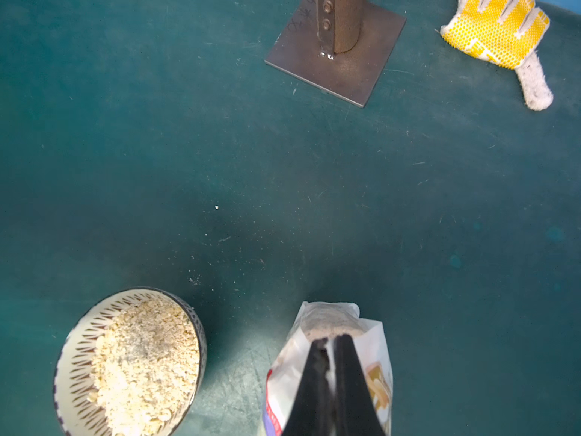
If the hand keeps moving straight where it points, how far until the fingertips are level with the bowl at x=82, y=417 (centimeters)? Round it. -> 5 centimeters more.
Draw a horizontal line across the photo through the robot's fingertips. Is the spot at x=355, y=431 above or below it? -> The spot at x=355, y=431 appears below the robot's fingertips in the photo.
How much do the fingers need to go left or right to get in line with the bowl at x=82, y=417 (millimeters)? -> It comes to 190 millimeters left.
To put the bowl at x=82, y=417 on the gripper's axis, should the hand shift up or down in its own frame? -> You'd move down.
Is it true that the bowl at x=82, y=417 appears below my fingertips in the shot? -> Yes.
